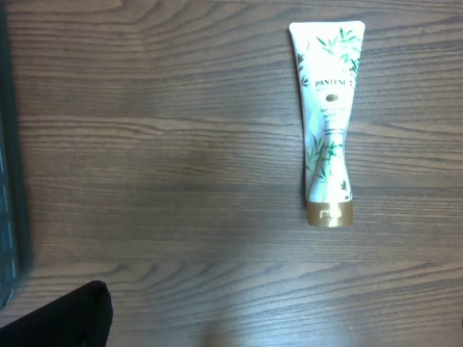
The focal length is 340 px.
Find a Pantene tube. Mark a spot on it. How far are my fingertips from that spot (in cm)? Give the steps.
Where the fingertips would meet: at (277, 301), depth ≈ 9.5 cm
Pantene tube: at (327, 41), depth ≈ 34.4 cm
Ahead = object depth - fingertip depth = 34.4 - 9.5 = 24.9 cm
Right of the fingertips ≈ 4.9 cm
Down from the fingertips ≈ -17.8 cm
Total distance = √(ahead² + right² + down²) = √(24.9² + 4.9² + (-17.8)²) = 31.0 cm
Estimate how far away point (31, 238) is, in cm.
36.9
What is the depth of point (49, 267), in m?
0.374
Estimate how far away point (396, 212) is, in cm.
39.3
